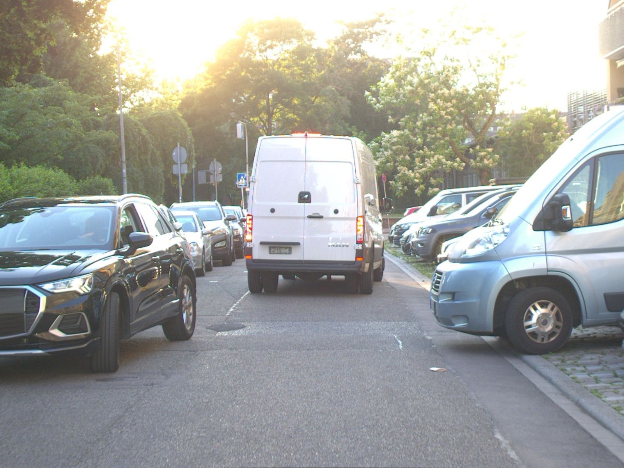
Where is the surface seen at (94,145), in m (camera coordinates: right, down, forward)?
(-8.78, -3.54, 53.95)

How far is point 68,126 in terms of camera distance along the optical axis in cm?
4619

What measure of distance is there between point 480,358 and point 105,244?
3708mm

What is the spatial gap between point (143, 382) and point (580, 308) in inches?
179

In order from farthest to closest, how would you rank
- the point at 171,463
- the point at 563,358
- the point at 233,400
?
the point at 563,358
the point at 233,400
the point at 171,463

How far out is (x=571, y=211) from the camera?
12.7 metres

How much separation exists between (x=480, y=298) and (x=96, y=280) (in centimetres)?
388

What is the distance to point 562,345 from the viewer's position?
12962mm

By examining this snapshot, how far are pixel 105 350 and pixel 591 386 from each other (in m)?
4.11

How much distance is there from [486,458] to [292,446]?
1.18 m

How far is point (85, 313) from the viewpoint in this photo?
11.2 meters

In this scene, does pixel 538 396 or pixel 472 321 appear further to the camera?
pixel 472 321

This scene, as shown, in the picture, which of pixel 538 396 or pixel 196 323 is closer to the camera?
pixel 538 396

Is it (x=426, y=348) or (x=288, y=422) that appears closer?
(x=288, y=422)

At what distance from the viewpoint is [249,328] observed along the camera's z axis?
1598cm

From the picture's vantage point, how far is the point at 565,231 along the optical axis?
12977 mm

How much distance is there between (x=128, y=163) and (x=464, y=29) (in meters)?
26.3

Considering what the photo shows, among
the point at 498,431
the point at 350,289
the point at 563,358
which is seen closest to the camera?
the point at 498,431

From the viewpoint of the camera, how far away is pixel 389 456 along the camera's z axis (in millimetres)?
7734

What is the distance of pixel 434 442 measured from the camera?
824 centimetres

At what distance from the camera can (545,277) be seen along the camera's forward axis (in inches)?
523

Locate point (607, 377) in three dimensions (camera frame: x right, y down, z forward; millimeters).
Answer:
(2462, 1192, 11140)

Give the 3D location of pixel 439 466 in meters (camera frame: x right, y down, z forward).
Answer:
(0.72, 1.30, 7.52)
